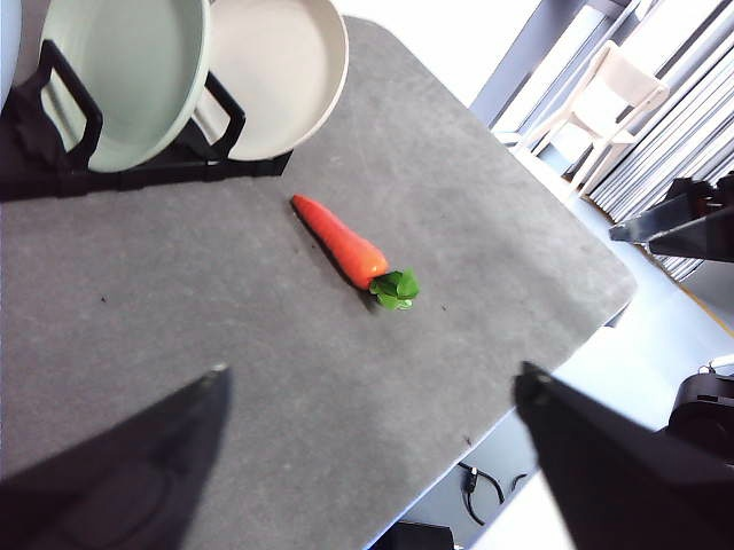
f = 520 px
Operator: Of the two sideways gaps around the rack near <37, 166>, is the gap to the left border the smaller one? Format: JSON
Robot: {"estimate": "yes"}
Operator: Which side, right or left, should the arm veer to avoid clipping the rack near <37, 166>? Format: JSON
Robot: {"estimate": "right"}
